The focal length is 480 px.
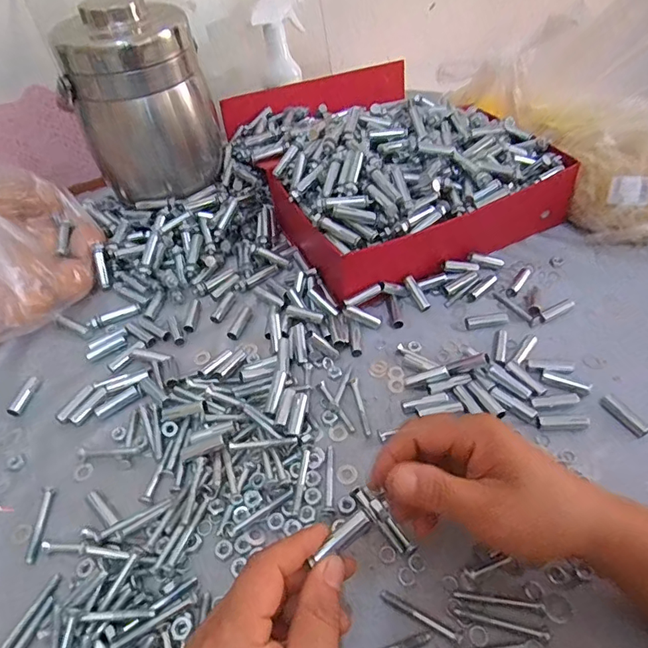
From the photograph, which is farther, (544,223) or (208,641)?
(544,223)

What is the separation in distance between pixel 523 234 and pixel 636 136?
5.93 inches

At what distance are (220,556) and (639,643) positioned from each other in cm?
27.4

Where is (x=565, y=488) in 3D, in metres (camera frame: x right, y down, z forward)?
(0.137, 0.093, 0.273)

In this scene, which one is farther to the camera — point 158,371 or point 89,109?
point 89,109

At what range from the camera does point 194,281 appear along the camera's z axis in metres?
0.544

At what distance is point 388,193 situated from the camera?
47.4 cm

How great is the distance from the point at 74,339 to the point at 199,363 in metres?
0.141

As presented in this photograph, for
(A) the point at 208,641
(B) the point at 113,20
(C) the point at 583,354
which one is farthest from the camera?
(B) the point at 113,20

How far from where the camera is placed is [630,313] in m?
0.481

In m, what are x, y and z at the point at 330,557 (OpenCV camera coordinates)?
(0.004, 0.131, 0.271)

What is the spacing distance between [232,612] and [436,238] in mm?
412

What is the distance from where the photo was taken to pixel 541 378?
0.430m

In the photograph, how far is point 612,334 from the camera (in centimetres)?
45.8

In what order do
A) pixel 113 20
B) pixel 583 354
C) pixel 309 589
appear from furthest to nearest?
pixel 113 20 > pixel 583 354 > pixel 309 589

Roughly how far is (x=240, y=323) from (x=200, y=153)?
25.2 centimetres

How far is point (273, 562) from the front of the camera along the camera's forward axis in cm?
25.2

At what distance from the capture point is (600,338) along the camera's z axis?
0.456 meters

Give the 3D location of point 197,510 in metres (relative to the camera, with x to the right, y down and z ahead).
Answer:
(-0.096, 0.141, 0.366)

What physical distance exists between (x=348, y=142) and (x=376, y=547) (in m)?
0.399

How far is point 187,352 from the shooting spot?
48.1cm

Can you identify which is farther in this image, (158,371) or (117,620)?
(158,371)

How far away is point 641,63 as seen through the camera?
1.711 ft
